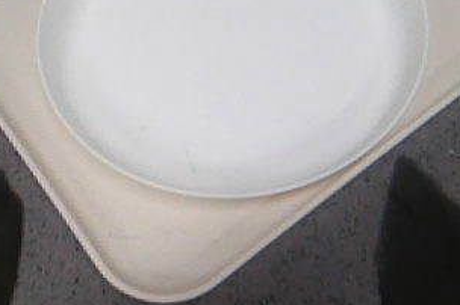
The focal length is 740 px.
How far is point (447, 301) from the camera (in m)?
0.093
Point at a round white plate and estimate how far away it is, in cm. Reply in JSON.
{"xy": [233, 27], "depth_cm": 36.8}
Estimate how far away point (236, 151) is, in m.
0.332
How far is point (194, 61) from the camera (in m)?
0.359
